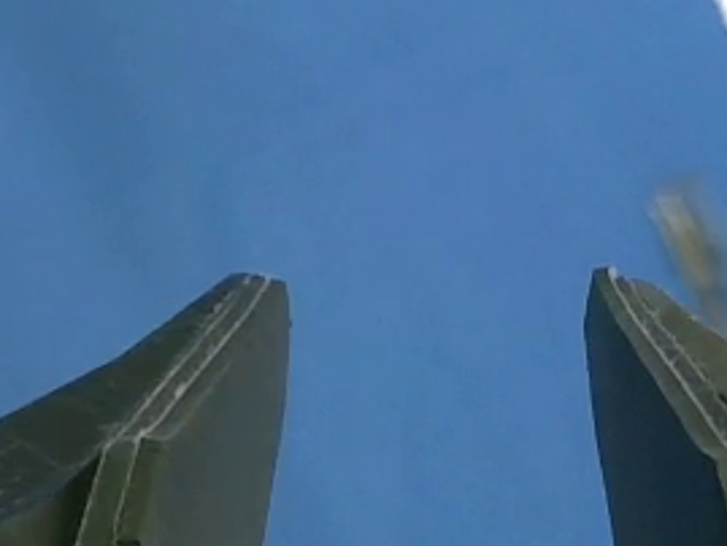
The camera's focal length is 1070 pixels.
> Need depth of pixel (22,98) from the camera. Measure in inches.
15.6 in.
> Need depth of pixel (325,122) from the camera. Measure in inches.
18.4 in.
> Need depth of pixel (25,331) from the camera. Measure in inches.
15.2 in.
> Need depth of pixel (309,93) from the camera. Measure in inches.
18.3 in.
